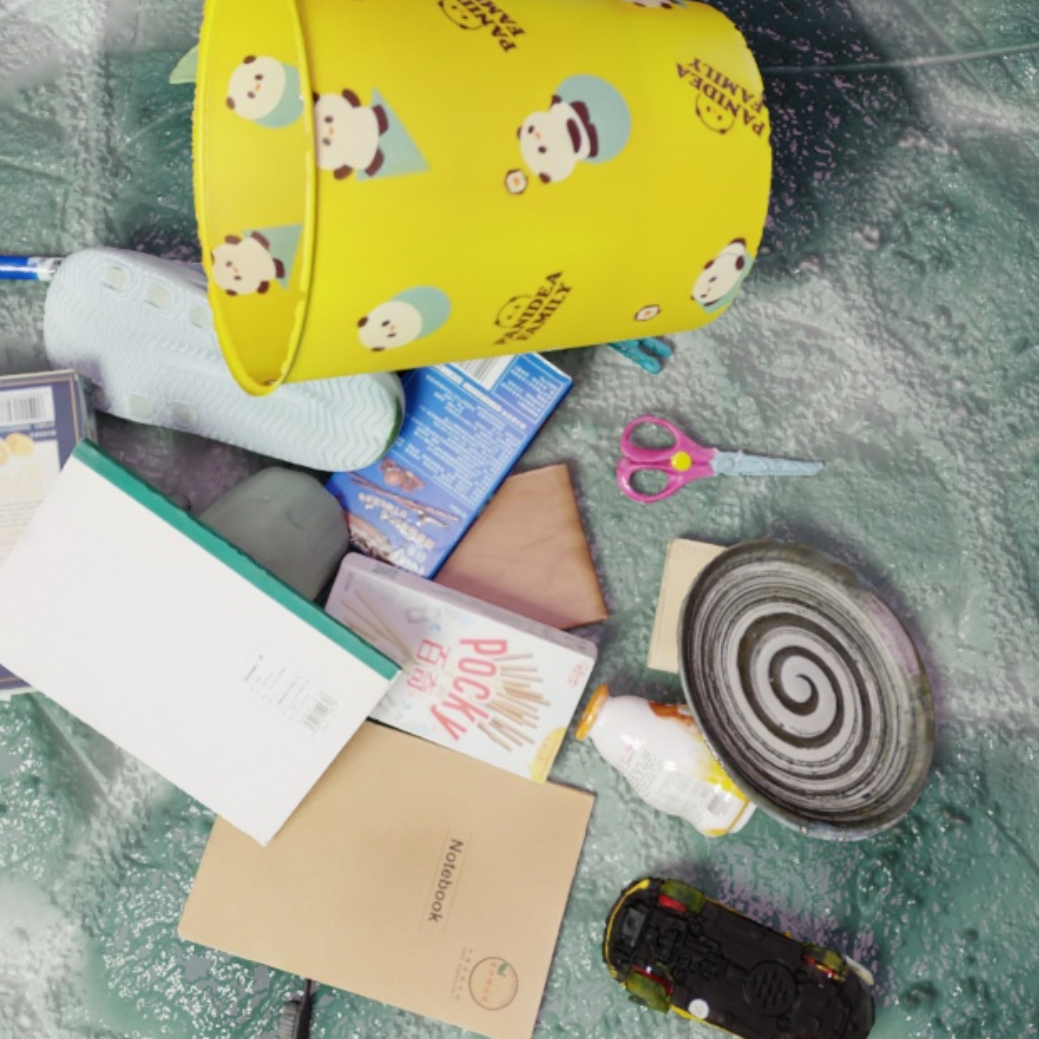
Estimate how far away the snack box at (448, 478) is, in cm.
91.8
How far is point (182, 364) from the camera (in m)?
0.882
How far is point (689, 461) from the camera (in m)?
0.956
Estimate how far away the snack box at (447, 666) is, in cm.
89.6
